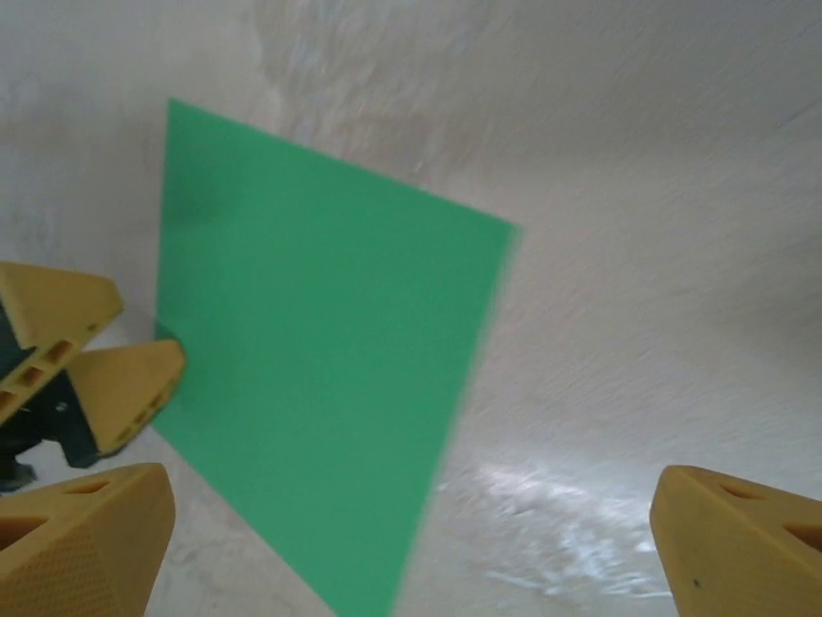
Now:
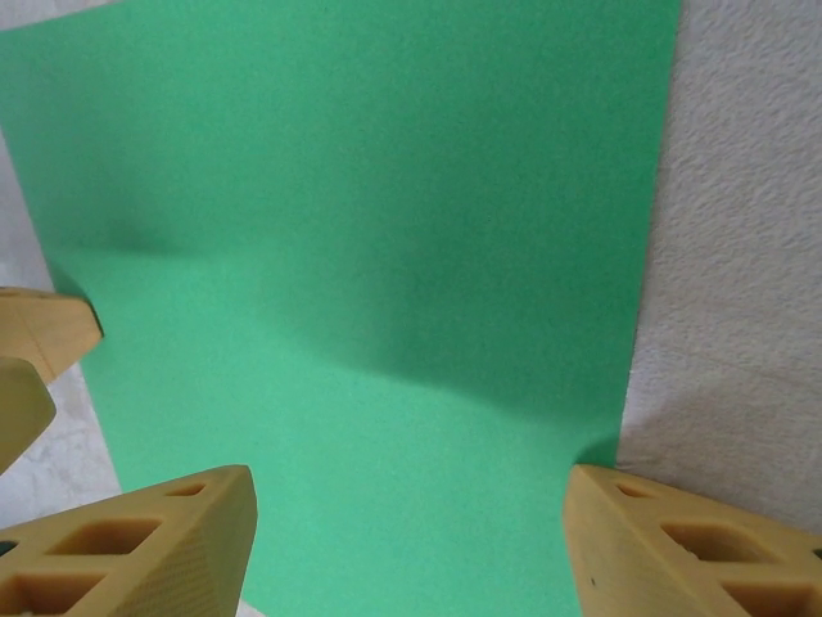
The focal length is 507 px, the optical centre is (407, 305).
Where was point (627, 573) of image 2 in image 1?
on the gripper
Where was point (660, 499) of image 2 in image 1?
on the gripper
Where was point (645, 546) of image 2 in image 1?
on the gripper
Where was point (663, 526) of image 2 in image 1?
on the gripper
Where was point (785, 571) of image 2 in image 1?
on the gripper
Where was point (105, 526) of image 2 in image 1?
on the gripper
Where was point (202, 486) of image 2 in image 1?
on the gripper
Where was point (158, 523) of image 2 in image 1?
on the gripper
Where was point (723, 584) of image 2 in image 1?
on the gripper
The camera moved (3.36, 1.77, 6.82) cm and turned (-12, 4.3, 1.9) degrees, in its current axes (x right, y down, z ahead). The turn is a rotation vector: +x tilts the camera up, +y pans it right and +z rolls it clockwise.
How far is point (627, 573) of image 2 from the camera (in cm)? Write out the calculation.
Same point in image 1: it moves with the camera, so can't triangulate
Depth ≈ 7.0 cm
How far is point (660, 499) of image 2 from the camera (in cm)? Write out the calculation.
Same point in image 1: it moves with the camera, so can't triangulate
Depth ≈ 7.6 cm
